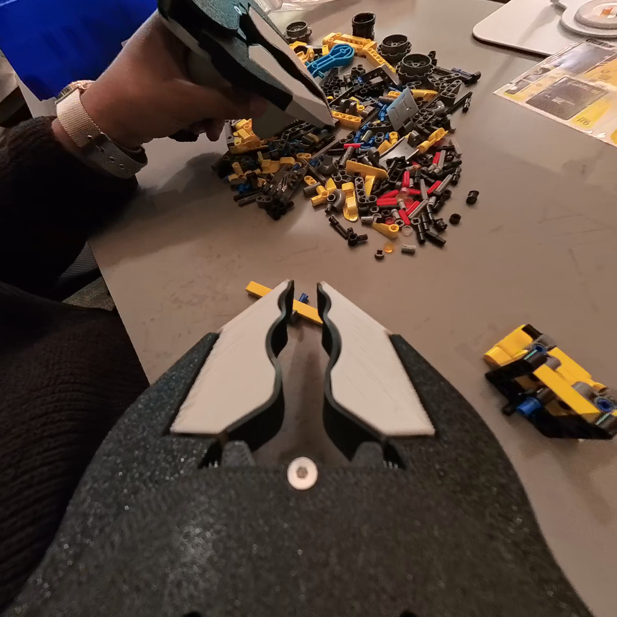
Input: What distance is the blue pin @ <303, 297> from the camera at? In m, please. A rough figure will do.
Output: 0.18 metres
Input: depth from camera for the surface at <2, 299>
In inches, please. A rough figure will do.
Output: 7 inches
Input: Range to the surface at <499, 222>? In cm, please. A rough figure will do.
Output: 20 centimetres
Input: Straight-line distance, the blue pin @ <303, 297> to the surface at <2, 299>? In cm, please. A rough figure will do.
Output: 22 centimetres
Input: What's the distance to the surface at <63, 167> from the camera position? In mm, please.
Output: 212 millimetres
